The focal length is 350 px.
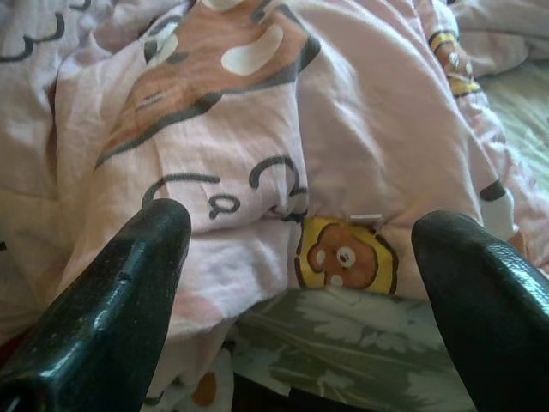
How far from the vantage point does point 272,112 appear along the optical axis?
0.610 feet

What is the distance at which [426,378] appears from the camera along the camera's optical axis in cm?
28.1

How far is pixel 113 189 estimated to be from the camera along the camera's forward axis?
16.2 centimetres

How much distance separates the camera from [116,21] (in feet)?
0.90

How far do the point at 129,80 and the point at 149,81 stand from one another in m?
0.03

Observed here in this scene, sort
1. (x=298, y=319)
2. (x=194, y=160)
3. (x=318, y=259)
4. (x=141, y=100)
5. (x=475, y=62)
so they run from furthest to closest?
(x=475, y=62) > (x=298, y=319) > (x=318, y=259) > (x=141, y=100) > (x=194, y=160)

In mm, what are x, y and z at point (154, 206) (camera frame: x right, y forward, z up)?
(-34, 97, 0)

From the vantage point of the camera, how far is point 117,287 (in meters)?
0.06

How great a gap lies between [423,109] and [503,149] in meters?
0.10

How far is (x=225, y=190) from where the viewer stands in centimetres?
16.3

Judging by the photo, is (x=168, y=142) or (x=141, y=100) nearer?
(x=168, y=142)

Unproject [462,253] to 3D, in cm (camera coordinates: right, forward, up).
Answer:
(4.2, 7.5, -1.1)

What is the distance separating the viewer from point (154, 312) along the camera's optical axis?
0.07 m

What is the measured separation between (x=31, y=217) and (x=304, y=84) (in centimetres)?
20.6

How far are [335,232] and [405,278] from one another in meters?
0.05

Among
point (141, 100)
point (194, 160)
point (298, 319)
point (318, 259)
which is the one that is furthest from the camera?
point (298, 319)

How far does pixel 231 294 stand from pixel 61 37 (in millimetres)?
232

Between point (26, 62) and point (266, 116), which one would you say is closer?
point (266, 116)

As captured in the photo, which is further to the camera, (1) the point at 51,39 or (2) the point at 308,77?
(1) the point at 51,39

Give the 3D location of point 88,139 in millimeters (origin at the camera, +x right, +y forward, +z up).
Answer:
(-122, 222, 43)

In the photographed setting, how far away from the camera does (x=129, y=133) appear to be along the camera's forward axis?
0.19m

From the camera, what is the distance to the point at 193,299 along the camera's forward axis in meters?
0.14

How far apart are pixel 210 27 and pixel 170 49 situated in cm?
3.3
